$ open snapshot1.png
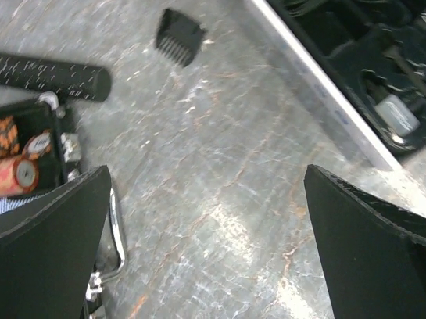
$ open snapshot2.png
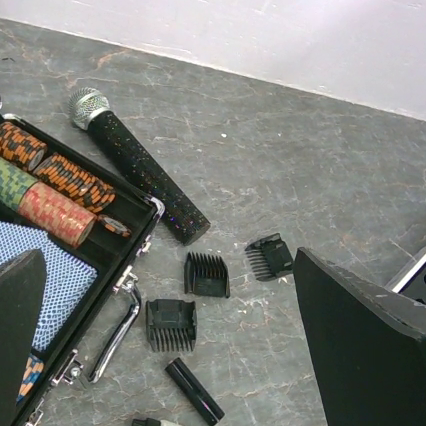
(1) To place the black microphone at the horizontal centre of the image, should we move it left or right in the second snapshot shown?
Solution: Right.
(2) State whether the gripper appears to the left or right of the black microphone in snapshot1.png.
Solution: Right.
